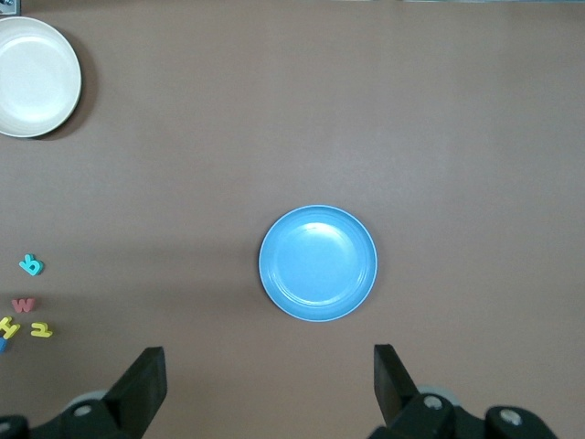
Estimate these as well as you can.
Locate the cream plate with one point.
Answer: (37,77)
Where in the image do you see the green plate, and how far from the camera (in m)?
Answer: I don't see the green plate anywhere in the frame.
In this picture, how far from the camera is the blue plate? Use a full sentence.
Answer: The blue plate appears at a camera distance of 0.609 meters.
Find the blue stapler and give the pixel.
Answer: I can't tell, because I don't see any blue stapler.
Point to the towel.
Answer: I can't tell, because I don't see any towel.
